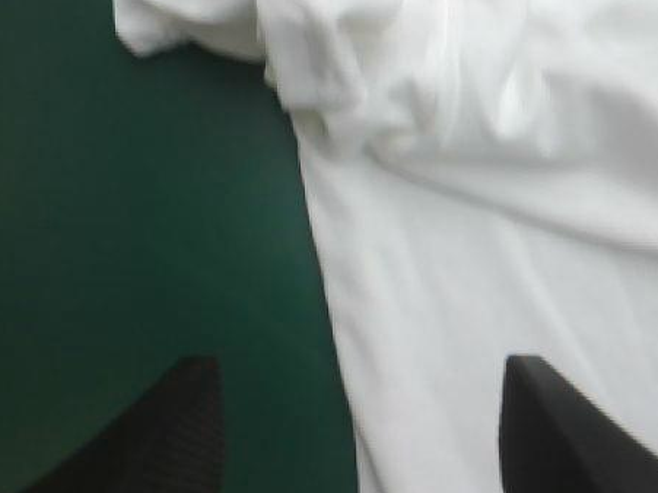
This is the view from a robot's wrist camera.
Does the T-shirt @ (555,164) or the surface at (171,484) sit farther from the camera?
I think the T-shirt @ (555,164).

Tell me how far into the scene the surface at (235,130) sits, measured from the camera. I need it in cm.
The surface at (235,130) sits about 28.7 cm away.

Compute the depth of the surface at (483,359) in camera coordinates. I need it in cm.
It's roughly 27.2 cm from the lens.

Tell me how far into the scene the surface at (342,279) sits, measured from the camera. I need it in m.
The camera is 0.278 m from the surface at (342,279).

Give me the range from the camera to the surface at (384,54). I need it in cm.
27.7 cm from the camera.

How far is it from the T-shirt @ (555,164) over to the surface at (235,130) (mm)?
I'd say 126 mm.

